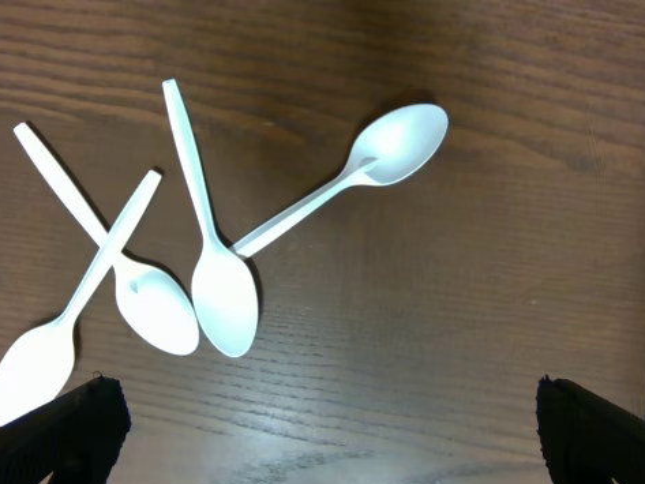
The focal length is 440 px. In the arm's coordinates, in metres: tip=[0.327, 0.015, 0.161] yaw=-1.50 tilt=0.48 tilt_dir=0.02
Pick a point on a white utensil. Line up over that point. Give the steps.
White utensil: pixel (33, 370)
Where the gripper would land: (317, 309)
Error right in the picture ≈ -0.166 m
Error up in the picture ≈ -0.035 m
Picture right, in the arm's axes = (cos(yaw), sin(yaw)) = (cos(-1.50), sin(-1.50)) = (0.071, -0.997)
Picture up, in the arm's axes = (-sin(yaw), cos(yaw)) = (0.997, 0.071)
Move = error right × picture right + error up × picture up = -0.166 × (0.071, -0.997) + (-0.035) × (0.997, 0.071) = (-0.047, 0.163) m
New position = tip + move = (0.327, 0.015) + (-0.047, 0.163) = (0.280, 0.178) m
Distance to move = √((-0.047)² + 0.163²) = 0.170 m
Lined up before the move (within 0.02 m)? 0.170 ≥ 0.02, so no
